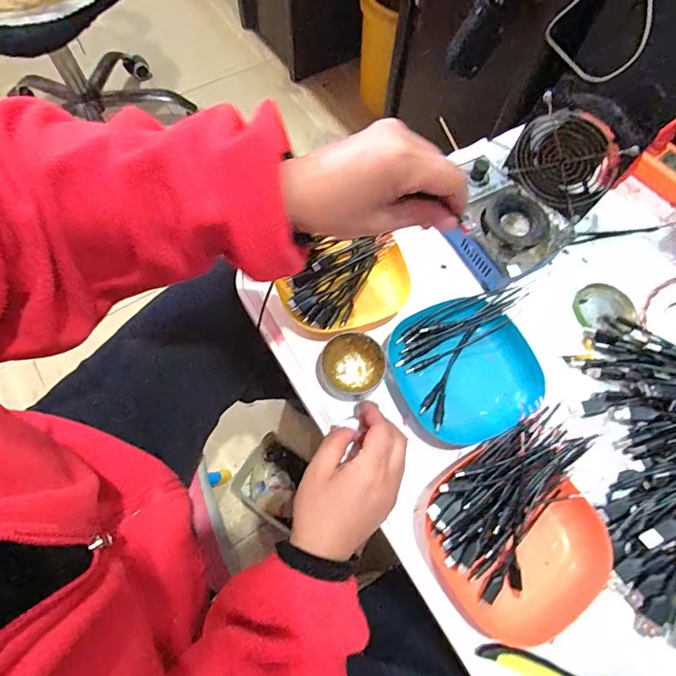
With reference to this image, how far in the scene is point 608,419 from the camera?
1.436ft

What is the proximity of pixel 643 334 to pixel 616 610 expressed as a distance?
0.265m

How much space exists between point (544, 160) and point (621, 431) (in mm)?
313

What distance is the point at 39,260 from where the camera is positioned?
0.996ft

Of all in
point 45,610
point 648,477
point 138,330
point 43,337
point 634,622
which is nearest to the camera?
point 45,610

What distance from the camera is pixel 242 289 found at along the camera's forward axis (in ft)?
1.532

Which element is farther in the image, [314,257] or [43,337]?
[314,257]

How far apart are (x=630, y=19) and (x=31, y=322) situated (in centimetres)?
72.8

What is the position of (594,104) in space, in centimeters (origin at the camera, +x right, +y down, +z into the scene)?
(27.7, -25.2, 46.8)

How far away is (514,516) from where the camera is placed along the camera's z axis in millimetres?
369

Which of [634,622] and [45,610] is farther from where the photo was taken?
[634,622]

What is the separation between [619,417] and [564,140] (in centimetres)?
30.2

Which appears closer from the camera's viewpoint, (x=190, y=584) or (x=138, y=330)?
(x=190, y=584)

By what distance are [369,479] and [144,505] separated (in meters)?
0.221

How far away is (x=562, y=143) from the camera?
481mm

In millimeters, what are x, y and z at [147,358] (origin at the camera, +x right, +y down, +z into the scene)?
(-222, 24, 504)

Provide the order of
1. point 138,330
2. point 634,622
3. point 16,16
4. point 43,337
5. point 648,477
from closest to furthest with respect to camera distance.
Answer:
point 43,337 < point 634,622 < point 648,477 < point 138,330 < point 16,16

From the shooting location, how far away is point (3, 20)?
68.8 centimetres

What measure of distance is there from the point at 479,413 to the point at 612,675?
225mm

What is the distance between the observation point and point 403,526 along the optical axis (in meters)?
0.382

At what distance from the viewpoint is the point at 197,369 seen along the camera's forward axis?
52.6cm

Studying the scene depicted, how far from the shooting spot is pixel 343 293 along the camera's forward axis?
0.465 metres

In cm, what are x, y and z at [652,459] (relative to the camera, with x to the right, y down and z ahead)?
(29.5, 11.4, 40.8)
